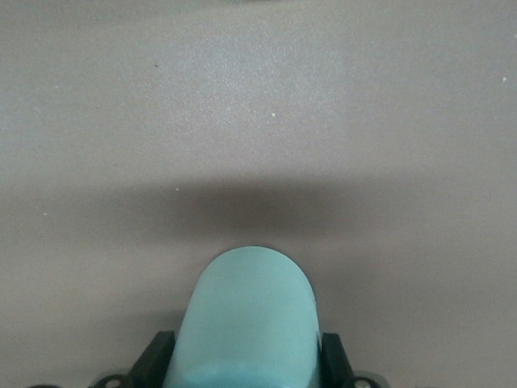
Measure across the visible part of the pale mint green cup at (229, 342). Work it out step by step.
Actual size: about 5.4 cm
Edges: (177, 342), (317, 342)
Size in the image = 317 - 177 = 140 px
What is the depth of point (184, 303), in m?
0.187
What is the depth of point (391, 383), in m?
0.198
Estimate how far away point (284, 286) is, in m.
0.157
